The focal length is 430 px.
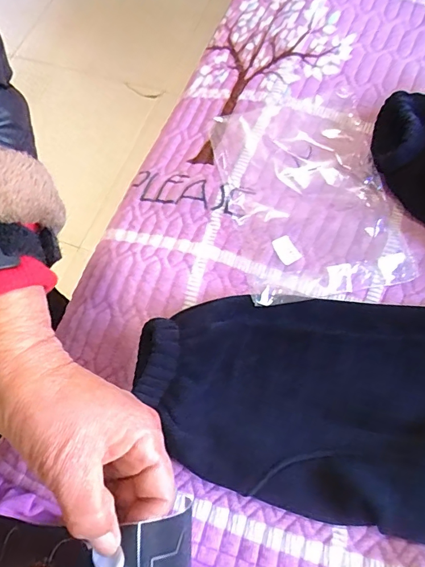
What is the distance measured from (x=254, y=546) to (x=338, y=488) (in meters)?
0.09

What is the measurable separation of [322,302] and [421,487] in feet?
0.62

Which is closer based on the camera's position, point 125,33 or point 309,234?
point 309,234

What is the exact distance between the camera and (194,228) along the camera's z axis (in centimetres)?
50.6

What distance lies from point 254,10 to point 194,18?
81.4cm

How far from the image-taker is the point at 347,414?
42.0cm

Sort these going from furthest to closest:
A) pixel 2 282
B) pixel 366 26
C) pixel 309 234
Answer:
1. pixel 366 26
2. pixel 309 234
3. pixel 2 282

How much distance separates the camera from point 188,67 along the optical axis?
1340 mm

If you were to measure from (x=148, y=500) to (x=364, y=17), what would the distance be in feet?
2.08

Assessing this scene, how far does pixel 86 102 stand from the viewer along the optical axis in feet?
4.96

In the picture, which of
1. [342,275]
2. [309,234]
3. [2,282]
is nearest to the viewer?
[2,282]

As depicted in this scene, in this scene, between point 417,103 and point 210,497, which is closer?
point 210,497

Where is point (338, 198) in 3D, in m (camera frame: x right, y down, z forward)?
(0.143, -0.097, 0.489)

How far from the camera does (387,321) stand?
1.474 ft

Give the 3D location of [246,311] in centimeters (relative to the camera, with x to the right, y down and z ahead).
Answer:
(3.4, 2.8, 43.3)

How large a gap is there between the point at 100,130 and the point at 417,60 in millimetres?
1220

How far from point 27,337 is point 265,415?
26.3 centimetres

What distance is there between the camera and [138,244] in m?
0.51

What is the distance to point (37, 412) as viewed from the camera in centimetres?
20.3

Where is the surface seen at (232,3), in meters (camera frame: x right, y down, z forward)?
(0.031, -0.420, 0.646)

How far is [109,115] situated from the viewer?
1.50 meters

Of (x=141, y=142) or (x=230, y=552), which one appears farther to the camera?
(x=141, y=142)

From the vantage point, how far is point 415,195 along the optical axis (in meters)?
0.48
